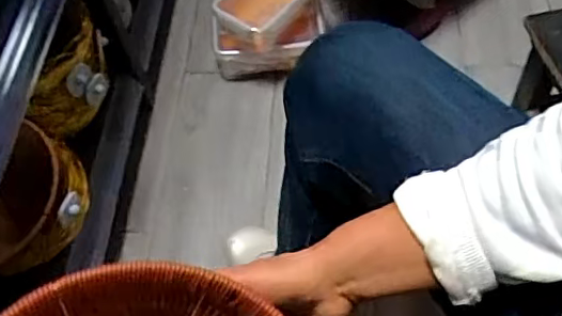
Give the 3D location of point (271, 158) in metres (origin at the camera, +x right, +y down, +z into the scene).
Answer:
(-0.016, -0.001, 1.047)

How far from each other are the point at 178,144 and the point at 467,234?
71.7 cm

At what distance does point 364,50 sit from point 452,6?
0.770m

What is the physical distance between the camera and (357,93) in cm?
52.5

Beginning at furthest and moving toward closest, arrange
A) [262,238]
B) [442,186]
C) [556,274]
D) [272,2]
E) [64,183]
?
[272,2] > [262,238] > [64,183] > [442,186] > [556,274]

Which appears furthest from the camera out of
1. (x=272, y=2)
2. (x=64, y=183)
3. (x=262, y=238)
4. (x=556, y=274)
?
(x=272, y=2)

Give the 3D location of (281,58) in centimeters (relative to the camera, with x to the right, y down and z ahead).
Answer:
(0.1, -17.9, 107.1)

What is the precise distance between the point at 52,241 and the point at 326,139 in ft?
1.364

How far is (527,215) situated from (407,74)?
16.7cm

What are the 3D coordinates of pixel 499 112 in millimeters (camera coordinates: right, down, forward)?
(178, -38, 492)

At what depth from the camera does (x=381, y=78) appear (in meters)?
0.516

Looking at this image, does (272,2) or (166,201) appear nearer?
(166,201)

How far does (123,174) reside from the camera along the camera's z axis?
0.979 m

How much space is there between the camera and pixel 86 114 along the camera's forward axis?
0.887m

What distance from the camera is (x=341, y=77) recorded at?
0.525 meters

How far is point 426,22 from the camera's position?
118.0 cm

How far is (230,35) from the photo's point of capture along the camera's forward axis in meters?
1.019

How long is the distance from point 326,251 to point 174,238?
22.38 inches

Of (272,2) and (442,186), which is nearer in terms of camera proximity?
(442,186)

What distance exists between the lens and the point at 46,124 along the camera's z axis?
829mm

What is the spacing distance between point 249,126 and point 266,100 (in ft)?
0.193

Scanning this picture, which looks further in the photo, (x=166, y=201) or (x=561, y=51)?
(x=166, y=201)

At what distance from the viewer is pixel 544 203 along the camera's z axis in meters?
0.390
